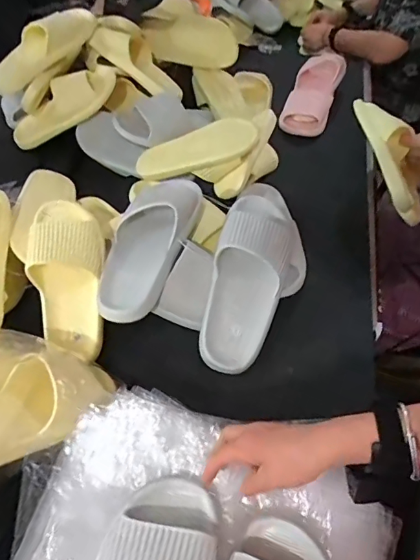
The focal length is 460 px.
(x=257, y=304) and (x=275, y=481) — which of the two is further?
(x=257, y=304)

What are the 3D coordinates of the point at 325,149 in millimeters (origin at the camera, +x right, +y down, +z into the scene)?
(267, -304, 1059)

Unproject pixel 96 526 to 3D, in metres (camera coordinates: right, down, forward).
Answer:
(-0.111, 0.239, 0.456)

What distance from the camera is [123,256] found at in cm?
69.2

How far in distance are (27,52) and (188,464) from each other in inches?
33.84

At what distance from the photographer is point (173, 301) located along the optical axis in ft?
2.207

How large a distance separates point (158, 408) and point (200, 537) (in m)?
0.134

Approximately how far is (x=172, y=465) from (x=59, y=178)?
1.930ft

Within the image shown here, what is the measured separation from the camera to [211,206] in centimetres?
83.2

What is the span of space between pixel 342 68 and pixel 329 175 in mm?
298

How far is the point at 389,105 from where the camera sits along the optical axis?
137.2 cm

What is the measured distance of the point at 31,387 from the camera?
1.774 feet

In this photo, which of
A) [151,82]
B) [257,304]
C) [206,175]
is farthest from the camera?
[151,82]

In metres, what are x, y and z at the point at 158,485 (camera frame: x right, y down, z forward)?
(-0.053, 0.211, 0.483)

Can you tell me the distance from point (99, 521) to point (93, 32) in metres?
0.940

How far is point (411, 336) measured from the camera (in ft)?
3.143

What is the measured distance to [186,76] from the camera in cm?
112.1

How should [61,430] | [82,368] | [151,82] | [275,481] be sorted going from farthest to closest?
[151,82], [82,368], [61,430], [275,481]

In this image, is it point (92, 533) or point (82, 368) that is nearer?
point (92, 533)

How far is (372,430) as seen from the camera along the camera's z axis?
40.8 cm

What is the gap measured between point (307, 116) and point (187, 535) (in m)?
0.904

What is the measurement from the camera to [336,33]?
4.586 feet

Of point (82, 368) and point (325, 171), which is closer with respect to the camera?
point (82, 368)
